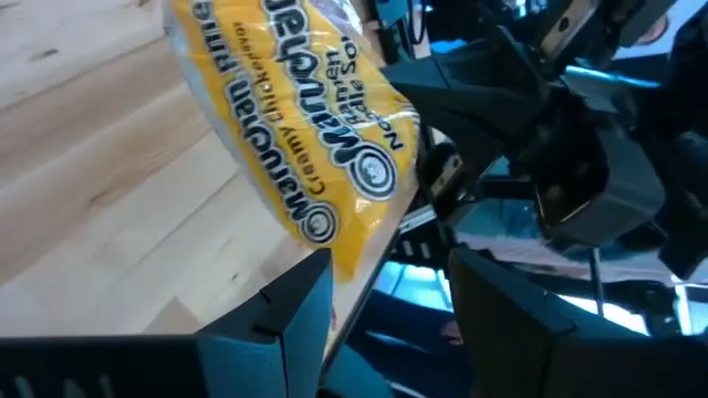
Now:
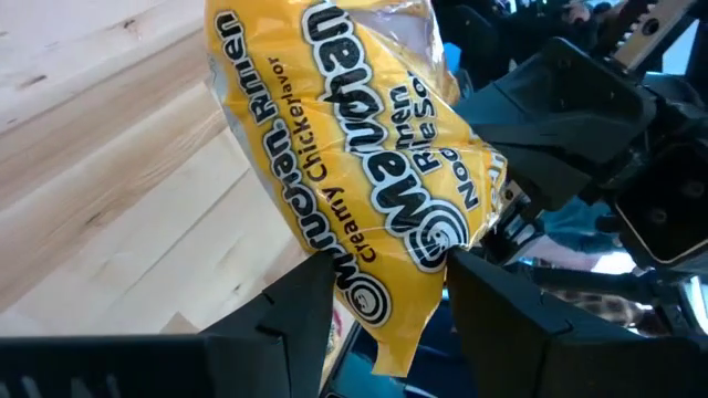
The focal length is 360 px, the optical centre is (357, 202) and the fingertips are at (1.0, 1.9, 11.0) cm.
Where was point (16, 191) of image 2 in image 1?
[23, 164]
